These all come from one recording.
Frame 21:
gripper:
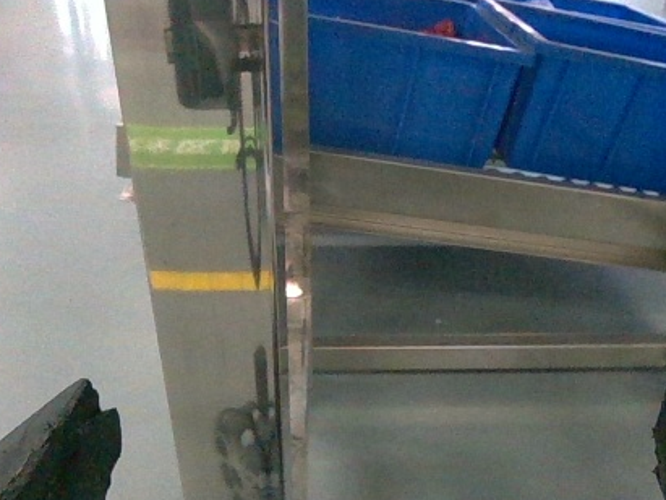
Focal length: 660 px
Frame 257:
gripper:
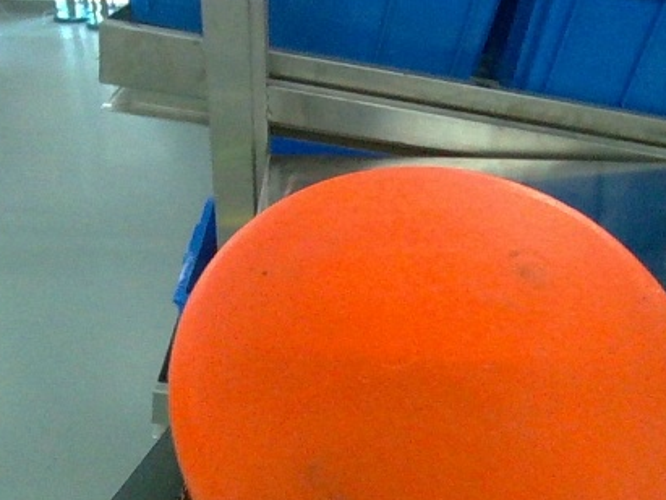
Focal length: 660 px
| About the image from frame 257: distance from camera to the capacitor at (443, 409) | 6 centimetres |
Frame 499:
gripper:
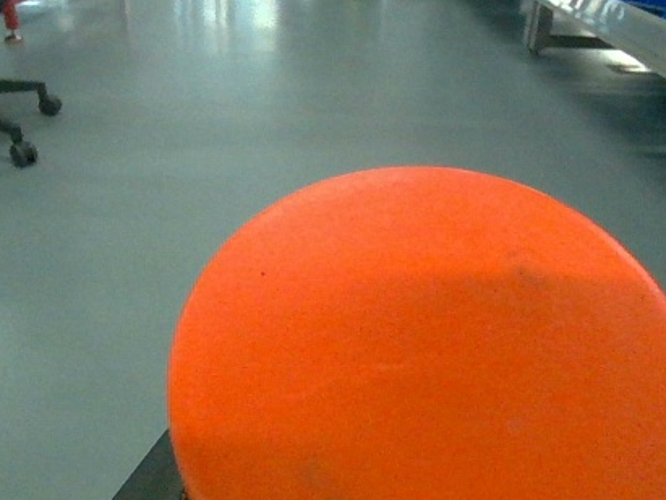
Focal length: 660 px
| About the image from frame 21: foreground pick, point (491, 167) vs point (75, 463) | Point (75, 463) |
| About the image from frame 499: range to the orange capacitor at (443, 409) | 6 centimetres |
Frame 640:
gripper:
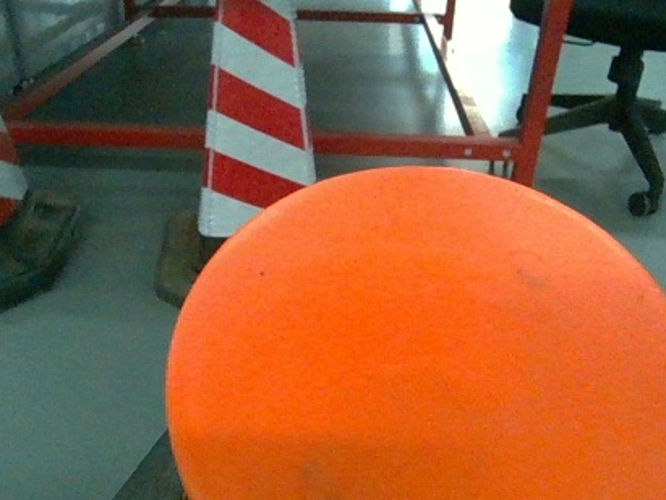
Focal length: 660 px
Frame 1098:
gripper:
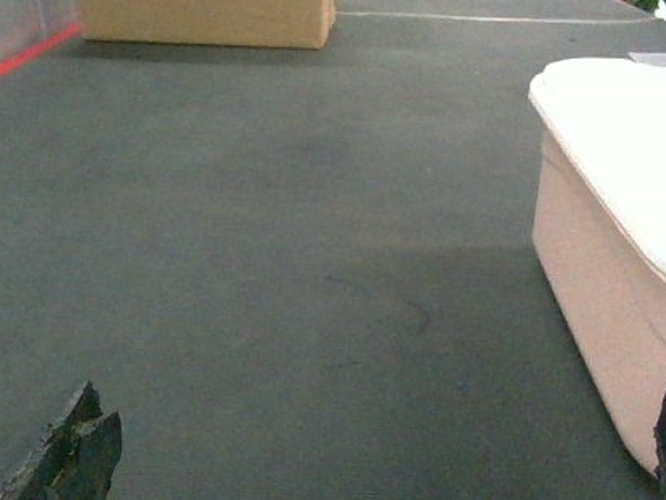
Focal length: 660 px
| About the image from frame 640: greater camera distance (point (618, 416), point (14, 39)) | Point (14, 39) |
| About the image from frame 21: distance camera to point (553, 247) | 90 centimetres |
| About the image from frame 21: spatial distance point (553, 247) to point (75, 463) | 88 centimetres |
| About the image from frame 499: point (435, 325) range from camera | 6 centimetres |
